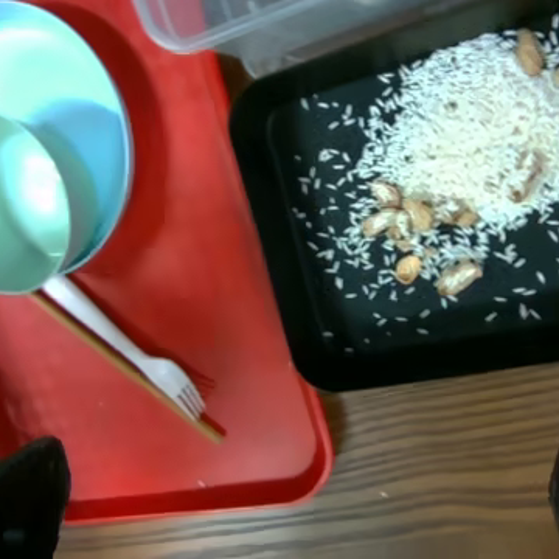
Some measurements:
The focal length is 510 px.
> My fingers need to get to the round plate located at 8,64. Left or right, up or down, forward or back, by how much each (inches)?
Left 8.3 inches, up 2.4 inches, forward 11.9 inches.
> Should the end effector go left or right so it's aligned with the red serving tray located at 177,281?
Left.
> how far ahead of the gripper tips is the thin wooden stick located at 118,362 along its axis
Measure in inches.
Roughly 9.8 inches.
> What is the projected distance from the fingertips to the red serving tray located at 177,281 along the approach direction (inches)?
Roughly 10.0 inches.
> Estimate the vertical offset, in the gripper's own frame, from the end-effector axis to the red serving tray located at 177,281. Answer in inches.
Down 3.2 inches.
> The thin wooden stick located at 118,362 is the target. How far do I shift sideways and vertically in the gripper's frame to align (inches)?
Left 5.8 inches, down 5.8 inches.
